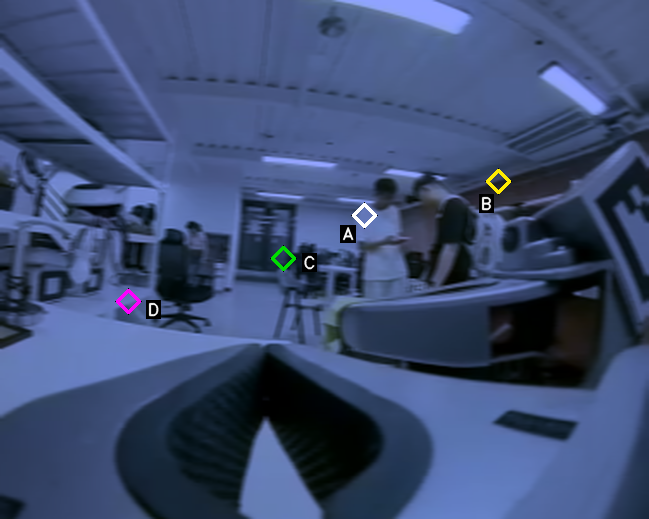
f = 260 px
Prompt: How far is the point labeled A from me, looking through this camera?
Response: 7.4 feet.

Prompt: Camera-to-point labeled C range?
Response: 15.1 feet.

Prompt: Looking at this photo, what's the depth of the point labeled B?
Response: 15.9 feet.

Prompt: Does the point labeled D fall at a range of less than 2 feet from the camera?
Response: No.

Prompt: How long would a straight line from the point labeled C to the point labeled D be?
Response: 11.0 feet.

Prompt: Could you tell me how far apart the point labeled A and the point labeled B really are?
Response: 14.0 feet.

